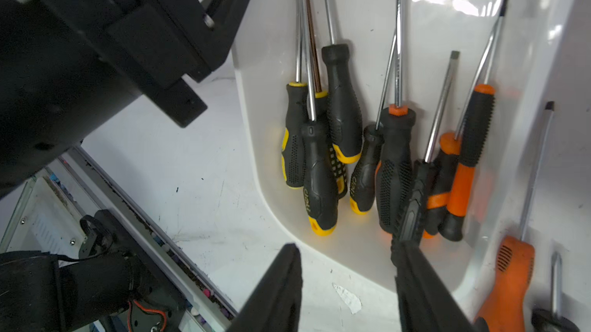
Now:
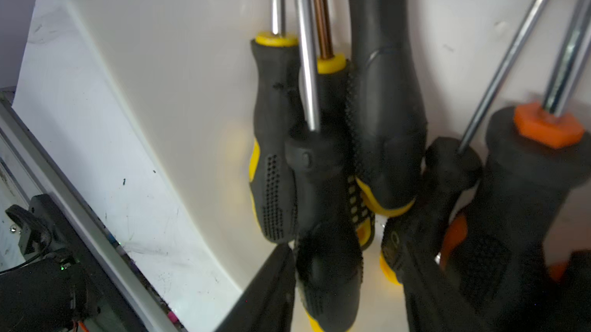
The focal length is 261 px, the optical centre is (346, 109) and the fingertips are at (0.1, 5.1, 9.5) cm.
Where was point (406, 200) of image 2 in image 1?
[355, 152]
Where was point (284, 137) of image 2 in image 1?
[300, 125]
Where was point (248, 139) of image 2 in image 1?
[282, 130]
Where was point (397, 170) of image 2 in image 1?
[349, 136]
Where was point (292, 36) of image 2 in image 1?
[304, 82]
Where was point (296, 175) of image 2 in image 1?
[305, 141]
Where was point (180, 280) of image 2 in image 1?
[218, 254]
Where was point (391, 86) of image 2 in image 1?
[344, 99]
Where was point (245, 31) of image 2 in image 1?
[284, 81]
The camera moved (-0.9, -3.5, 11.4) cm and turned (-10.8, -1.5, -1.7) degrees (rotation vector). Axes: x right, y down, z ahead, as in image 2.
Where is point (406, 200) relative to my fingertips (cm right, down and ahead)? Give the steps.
Same point in image 1: (355, 152)
Lens distortion: small
Corrected for the turn = (355, 152) rotated by (10.8, 1.5, 1.7) degrees = (361, 103)
Parallax in y = 103 - 200 = -97 px
Pixels from centre = 103 - 109 = -6 px
Depth = (focal length · move down - pixels from centre · move ahead) / parallax = (261 · (-3.5) - (-6) · 11.4) / (-97) = (-913.5 - (-68.4)) / (-97) = -845.1 / (-97) = 8.7 cm
Right of the camera ≈ 2.0 cm
Down from the camera ≈ 2.8 cm
Offset = (right, down, depth) - fingertips = (2.0, 2.8, 8.7) - (0.1, 5.1, 9.5) = (1.9, -2.3, -0.8) cm
Between the fingers? no
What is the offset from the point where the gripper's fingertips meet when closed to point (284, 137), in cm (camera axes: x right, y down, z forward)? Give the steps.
Same point in image 1: (300, 125)
Lens distortion: small
Corrected for the turn = (300, 125) rotated by (10.8, 1.5, 1.7) degrees = (307, 74)
Parallax in y = 74 - 137 = -63 px
Pixels from centre = 74 - 109 = -35 px
Depth = (focal length · move down - pixels from centre · move ahead) / parallax = (261 · (-3.5) - (-35) · 11.4) / (-63) = (-913.5 - (-399)) / (-63) = -514.5 / (-63) = 8.2 cm
Right of the camera = (x - centre x) · depth / focal length = (284 - 346) · 8.2 / 261 = -1.9 cm
Down from the camera = (y - centre y) · depth / focal length = (137 - 109) · 8.2 / 261 = 0.9 cm
Offset = (right, down, depth) - fingertips = (-1.9, 0.9, 8.2) - (0.1, 5.1, 9.5) = (-2.0, -4.2, -1.3) cm
Between the fingers? no
